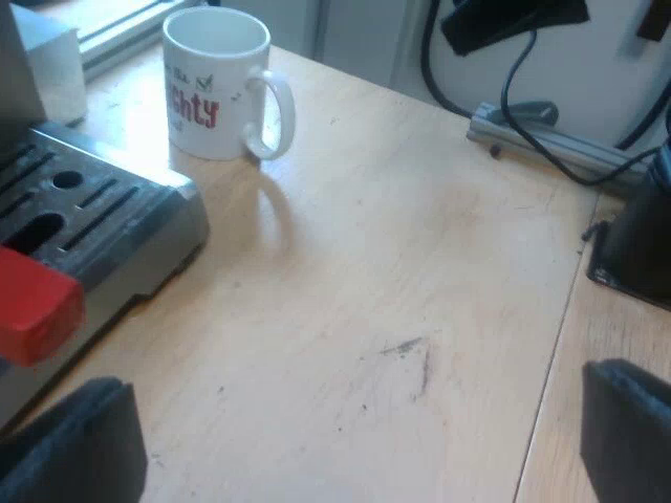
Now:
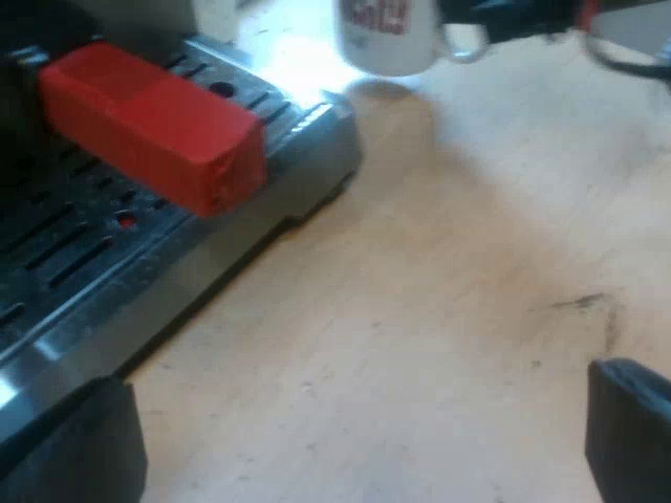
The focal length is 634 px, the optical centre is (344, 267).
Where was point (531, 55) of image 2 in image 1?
[361, 120]
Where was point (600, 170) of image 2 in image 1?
[419, 226]
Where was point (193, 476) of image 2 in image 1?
out of view
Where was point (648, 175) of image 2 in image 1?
[459, 228]
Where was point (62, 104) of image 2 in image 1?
out of view
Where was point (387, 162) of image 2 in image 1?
[233, 230]
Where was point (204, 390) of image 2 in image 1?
hidden
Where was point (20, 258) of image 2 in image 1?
out of view
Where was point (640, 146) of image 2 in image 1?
[452, 202]
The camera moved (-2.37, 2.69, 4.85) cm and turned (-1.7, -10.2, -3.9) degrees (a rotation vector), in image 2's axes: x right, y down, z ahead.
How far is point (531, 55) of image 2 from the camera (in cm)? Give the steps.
Match in image 1: (361, 120)
Lens distortion: small
With the camera's turn undone = (361, 120) rotated by (1.7, 10.2, 3.9) degrees = (487, 102)
Disparity in y = 102 - 55 = 47 px
Pixels from centre = 102 - 267 = -165 px
Depth = (focal length * move down - pixels from centre * move ahead) / disparity = (634 * 2.69 - (-165) * 4.85) / 47 = (1705.46 - (-800.25)) / 47 = 2505.71 / 47 = 53.3 cm
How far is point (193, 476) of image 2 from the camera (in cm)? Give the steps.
Match in image 1: out of view, so can't triangulate
Estimated depth ≈ 28.0 cm
